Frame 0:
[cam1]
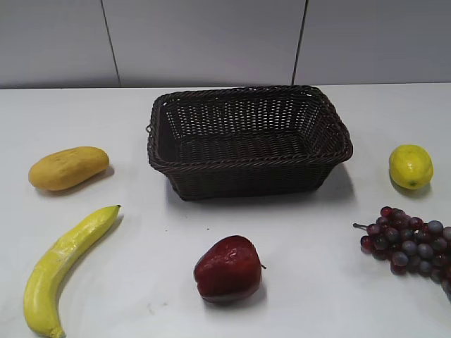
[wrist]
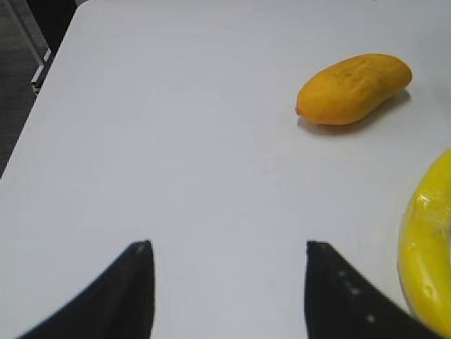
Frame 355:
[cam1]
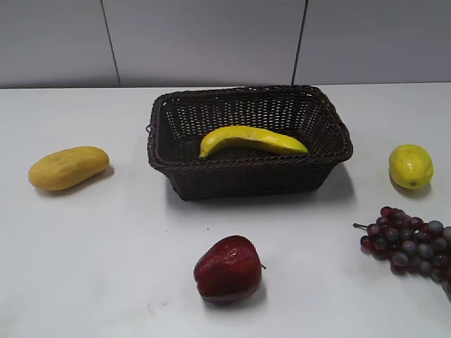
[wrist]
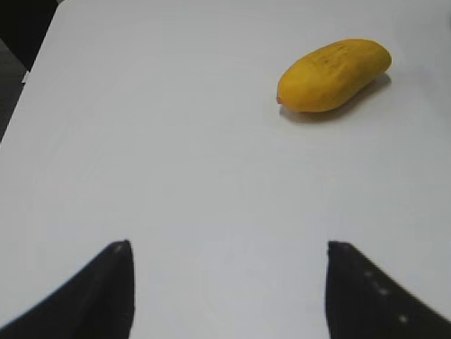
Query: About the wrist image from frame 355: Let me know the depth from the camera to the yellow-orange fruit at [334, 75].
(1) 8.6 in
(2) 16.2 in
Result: 2
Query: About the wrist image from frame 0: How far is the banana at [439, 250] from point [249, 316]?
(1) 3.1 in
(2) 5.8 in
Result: 2
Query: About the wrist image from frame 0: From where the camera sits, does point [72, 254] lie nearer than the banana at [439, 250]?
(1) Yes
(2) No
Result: 2
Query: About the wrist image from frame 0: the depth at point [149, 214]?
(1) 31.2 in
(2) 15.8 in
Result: 2
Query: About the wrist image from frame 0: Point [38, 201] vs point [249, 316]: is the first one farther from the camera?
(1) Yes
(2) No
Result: 1
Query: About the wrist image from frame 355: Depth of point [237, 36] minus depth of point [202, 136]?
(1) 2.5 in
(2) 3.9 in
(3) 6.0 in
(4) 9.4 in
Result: 2
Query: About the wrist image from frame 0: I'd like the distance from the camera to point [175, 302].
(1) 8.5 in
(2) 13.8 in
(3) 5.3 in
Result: 2
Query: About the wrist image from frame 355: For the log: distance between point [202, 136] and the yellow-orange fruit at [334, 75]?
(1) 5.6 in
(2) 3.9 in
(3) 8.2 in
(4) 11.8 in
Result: 1
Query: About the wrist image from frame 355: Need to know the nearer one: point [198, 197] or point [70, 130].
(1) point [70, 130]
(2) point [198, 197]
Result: 2
